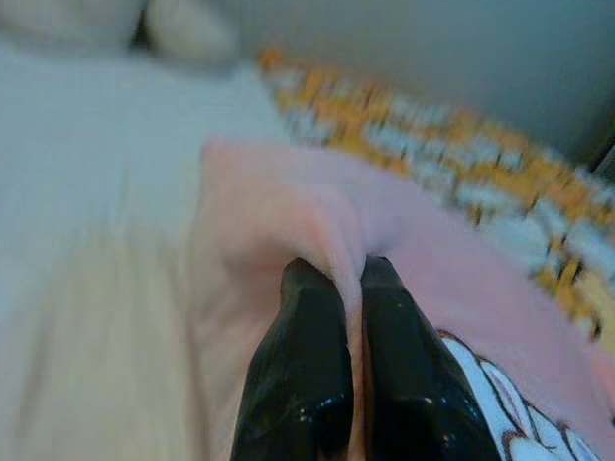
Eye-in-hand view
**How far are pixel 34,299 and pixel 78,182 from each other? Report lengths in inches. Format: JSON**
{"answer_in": 7.6}

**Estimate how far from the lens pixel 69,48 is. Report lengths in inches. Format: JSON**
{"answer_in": 32.8}

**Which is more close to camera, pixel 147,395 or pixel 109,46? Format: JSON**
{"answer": "pixel 147,395"}

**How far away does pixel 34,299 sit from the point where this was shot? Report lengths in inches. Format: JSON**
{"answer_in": 12.6}

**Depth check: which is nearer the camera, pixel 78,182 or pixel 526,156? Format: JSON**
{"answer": "pixel 78,182"}

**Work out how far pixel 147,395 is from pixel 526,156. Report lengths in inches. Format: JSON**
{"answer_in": 38.3}

